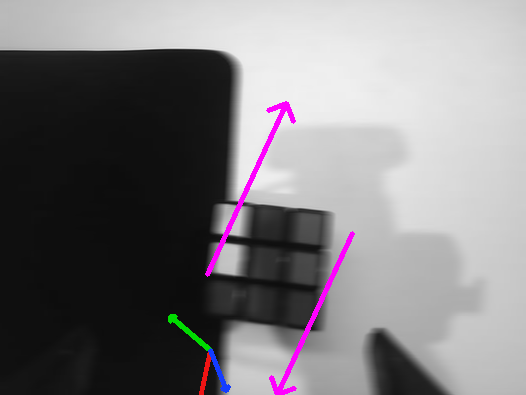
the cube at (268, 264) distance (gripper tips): 8.6 cm
